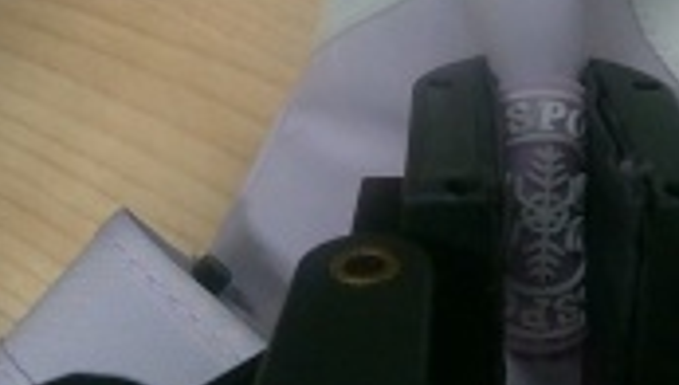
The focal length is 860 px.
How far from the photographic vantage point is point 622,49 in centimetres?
13.2

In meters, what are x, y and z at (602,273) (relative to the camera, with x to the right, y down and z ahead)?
(0.027, 0.008, 0.087)

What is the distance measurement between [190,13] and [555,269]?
13.4 centimetres

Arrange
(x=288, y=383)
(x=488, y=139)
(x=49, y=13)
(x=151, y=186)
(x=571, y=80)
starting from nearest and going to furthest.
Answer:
(x=288, y=383) < (x=488, y=139) < (x=571, y=80) < (x=151, y=186) < (x=49, y=13)

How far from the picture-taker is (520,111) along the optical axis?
0.338 feet

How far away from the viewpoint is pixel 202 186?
0.191 meters

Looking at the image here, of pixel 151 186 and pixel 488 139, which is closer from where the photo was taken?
pixel 488 139

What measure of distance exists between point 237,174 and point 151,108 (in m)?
0.028

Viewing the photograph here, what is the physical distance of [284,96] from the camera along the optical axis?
0.628ft

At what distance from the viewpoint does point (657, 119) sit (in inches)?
3.50

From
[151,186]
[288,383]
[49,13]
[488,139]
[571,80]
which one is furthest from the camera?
[49,13]

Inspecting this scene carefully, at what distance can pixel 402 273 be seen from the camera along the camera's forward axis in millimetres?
72

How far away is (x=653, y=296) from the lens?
7.6cm

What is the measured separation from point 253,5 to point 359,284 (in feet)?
0.460

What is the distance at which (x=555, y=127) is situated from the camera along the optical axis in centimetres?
9.9

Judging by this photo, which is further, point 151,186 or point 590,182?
point 151,186

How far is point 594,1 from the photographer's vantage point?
5.28 inches

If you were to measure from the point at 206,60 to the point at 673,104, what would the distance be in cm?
12.8

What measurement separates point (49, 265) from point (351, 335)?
0.145m

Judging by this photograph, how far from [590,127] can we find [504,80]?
0.024 metres

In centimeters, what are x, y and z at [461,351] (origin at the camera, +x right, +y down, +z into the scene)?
(1.1, 1.5, 8.0)

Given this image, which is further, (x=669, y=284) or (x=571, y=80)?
(x=571, y=80)

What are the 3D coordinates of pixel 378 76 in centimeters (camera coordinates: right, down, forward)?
(0.7, -1.9, 14.3)
